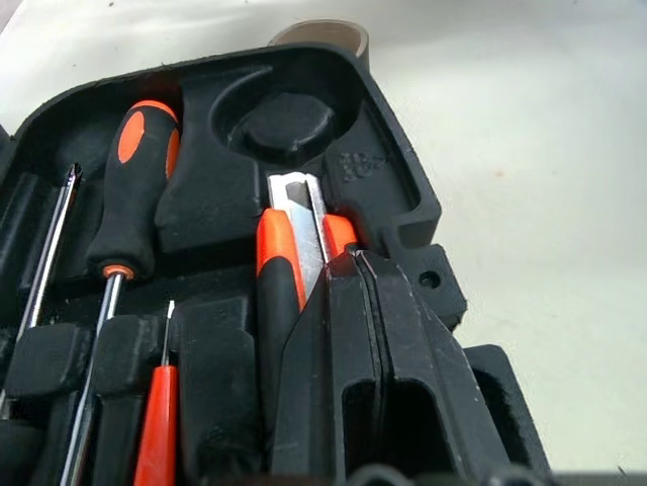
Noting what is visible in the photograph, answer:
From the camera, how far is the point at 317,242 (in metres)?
0.111

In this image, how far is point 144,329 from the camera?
10.1cm

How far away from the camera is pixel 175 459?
86 mm

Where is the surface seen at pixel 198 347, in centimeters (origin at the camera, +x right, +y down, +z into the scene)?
(-3.0, 2.5, 9.7)

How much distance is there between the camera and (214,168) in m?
0.134

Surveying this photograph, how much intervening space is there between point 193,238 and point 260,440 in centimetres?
6.2

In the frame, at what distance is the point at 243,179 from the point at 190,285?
0.037 meters

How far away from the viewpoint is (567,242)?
0.125 metres

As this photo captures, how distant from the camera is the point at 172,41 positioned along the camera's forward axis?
22.9cm

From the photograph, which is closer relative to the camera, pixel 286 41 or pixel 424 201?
pixel 424 201

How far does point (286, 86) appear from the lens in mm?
161

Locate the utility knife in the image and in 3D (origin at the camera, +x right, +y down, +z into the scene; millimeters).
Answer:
(294, 243), at (-8, 0, 107)

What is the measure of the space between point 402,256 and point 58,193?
12.9 cm

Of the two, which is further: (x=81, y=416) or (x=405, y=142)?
(x=405, y=142)

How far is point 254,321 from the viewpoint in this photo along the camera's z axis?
0.102m

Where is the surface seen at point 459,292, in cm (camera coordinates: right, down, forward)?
(3.1, 1.1, 9.3)

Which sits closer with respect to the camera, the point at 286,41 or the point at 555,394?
the point at 555,394

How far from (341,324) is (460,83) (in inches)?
5.88
